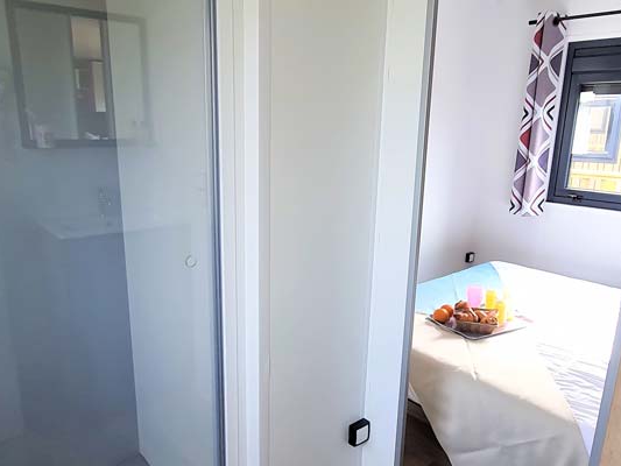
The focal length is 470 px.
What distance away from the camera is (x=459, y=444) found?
1.79 meters

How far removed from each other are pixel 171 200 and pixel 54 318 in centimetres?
46

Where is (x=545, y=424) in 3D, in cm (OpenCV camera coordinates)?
(78, 63, 160)

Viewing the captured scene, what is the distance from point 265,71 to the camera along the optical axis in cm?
119

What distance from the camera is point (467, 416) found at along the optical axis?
1.76m

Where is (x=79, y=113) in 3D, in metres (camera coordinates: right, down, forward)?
(-0.61, -0.32, 1.23)

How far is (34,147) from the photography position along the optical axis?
1168mm

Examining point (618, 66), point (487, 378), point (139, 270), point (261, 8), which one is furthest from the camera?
point (618, 66)

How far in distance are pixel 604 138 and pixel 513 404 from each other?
263cm

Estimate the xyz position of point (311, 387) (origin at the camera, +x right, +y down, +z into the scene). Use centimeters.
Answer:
(0, 50, 154)

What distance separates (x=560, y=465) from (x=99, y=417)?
4.85ft

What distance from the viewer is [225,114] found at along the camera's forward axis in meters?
1.29

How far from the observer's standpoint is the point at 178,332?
1516 mm

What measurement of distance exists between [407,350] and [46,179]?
3.87 ft

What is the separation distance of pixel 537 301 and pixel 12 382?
2.30 m

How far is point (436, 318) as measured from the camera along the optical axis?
2179 millimetres

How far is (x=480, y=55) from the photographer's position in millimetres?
3649

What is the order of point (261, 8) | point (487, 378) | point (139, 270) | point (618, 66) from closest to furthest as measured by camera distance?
point (261, 8), point (139, 270), point (487, 378), point (618, 66)

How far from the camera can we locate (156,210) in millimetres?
1429

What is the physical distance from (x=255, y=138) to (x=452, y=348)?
4.07ft

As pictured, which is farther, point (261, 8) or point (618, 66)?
point (618, 66)

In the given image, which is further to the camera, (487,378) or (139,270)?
(487,378)

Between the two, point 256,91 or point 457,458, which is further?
point 457,458
